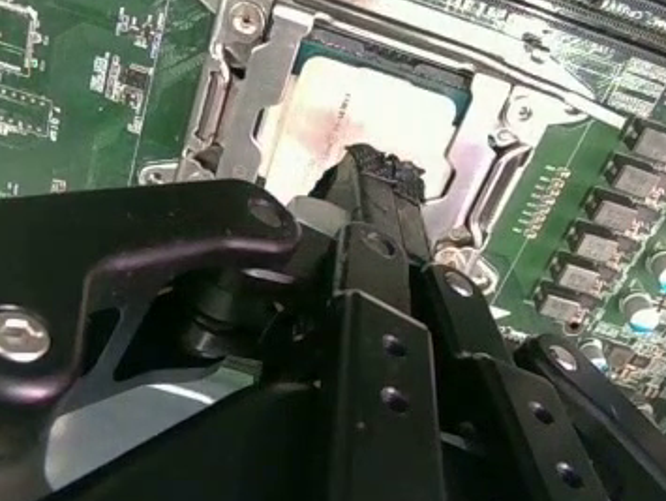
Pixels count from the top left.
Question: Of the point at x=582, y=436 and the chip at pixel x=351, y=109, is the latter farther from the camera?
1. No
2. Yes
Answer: 2

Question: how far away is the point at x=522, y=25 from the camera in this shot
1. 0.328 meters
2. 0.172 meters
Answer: 2

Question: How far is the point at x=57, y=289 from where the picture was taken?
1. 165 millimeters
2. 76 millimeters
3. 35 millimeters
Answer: 2

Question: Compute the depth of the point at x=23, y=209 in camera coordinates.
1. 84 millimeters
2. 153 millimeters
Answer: 1

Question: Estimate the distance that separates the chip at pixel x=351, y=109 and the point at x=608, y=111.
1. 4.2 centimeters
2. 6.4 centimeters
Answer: 2

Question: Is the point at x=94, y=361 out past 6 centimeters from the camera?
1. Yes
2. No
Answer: 1

